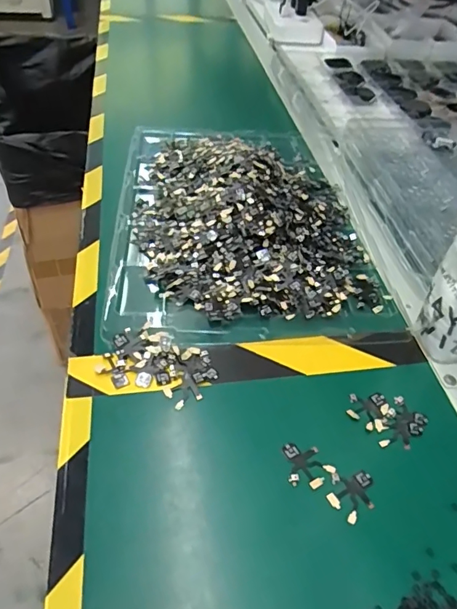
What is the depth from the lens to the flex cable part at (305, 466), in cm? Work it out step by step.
Edges: (288, 478), (340, 479)
Real size across the view ≈ 3.7 cm
Apparent size = √((340 - 288)² + (479 - 478)²) = 52 px
Focal length ≈ 480 px
Distance = focal length × real size / apparent size = 480 × 3.7 / 52 = 34.2 cm
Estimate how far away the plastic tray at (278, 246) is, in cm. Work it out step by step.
Edges: (99, 324), (403, 324)
Real size across the view ≈ 33.2 cm
Apparent size = 403 - 99 = 304 px
Distance = focal length × real size / apparent size = 480 × 33.2 / 304 = 52.4 cm
